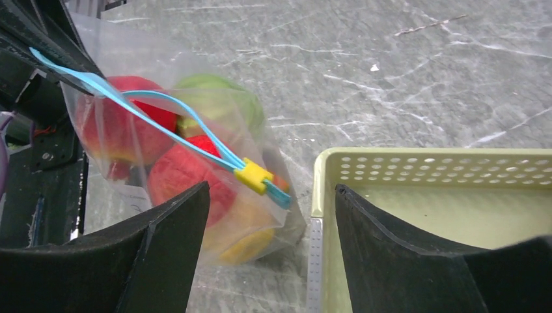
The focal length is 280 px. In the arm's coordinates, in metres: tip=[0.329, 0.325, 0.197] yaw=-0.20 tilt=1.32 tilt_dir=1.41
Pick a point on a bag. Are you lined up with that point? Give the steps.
Bag: pixel (152, 159)
Going straight down, the gripper lands at: (304, 242)
Error right in the image ≈ -0.092 m
Error up in the image ≈ 0.036 m
Image right, in the arm's axes = (cos(yaw), sin(yaw)) = (cos(-0.20), sin(-0.20)) = (0.980, -0.199)
Image up, in the arm's axes = (-sin(yaw), cos(yaw)) = (0.199, 0.980)
Move = error right * image right + error up * image up = -0.092 * (0.980, -0.199) + 0.036 * (0.199, 0.980) = (-0.083, 0.054) m
New position = tip + move = (0.329, 0.325) + (-0.083, 0.054) = (0.246, 0.379) m
Length of the move = sqrt((-0.083)^2 + 0.054^2) = 0.099 m
Lined up (within 0.02 m)? 0.099 >= 0.02, so no
